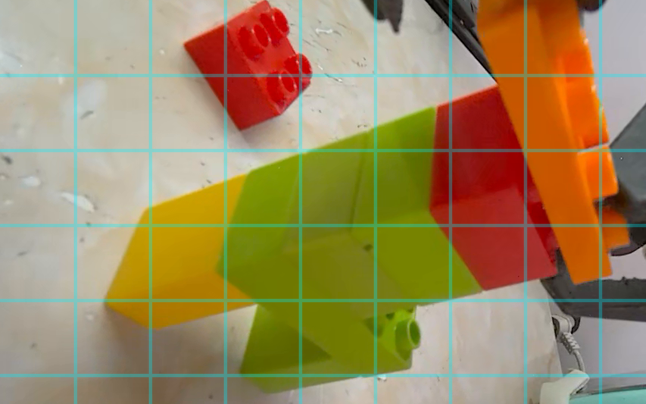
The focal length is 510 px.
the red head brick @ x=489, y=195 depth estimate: 0.101 m
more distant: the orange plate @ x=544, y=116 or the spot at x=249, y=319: the spot at x=249, y=319
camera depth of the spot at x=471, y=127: 0.113 m
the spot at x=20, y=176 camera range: 0.152 m
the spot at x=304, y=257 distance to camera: 0.127 m
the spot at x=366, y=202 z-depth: 0.120 m
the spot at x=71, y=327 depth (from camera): 0.149 m
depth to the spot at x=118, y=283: 0.158 m
